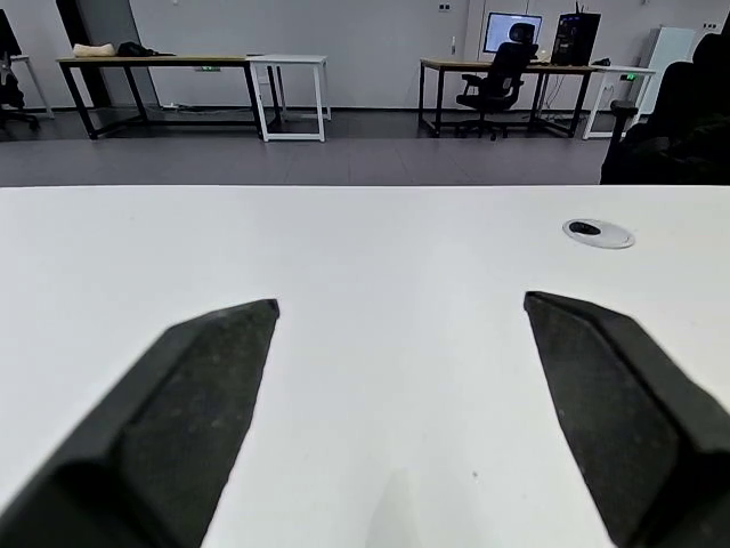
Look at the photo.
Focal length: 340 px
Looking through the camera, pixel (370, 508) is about 14.3 cm away.
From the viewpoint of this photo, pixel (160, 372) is 5.8 cm away.
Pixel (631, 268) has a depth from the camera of 30.4 cm.
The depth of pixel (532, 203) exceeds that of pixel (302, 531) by 26.4 cm.
